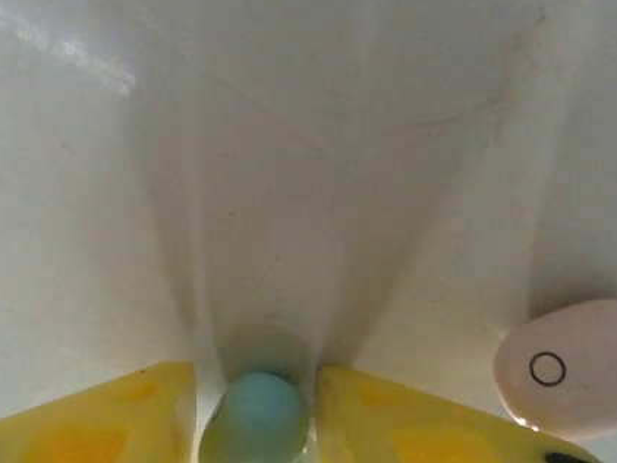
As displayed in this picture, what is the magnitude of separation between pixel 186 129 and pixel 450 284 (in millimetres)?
40

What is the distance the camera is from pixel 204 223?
7.5 centimetres

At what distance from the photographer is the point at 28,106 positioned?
0.215 ft

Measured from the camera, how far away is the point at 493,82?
6.2 centimetres

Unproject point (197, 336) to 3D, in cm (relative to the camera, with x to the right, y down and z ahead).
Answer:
(-1.7, 1.6, 8.9)

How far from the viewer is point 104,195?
73 mm

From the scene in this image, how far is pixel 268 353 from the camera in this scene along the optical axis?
0.090 meters

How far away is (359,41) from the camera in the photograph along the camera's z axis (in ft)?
0.196

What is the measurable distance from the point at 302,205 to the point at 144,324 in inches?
1.32

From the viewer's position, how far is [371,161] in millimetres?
69

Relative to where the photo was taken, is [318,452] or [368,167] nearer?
[368,167]

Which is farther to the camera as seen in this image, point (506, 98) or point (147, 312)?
point (147, 312)

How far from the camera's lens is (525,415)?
0.078m

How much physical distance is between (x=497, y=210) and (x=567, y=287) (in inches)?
0.64

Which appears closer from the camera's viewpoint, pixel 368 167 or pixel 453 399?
pixel 368 167

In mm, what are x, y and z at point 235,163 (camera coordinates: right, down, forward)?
(-9, -8, 70)

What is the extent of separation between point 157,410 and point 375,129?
44 millimetres

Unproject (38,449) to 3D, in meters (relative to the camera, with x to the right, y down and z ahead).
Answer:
(-0.032, 0.026, 0.066)

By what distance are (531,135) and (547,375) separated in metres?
0.031

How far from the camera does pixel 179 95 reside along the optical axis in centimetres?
6.4
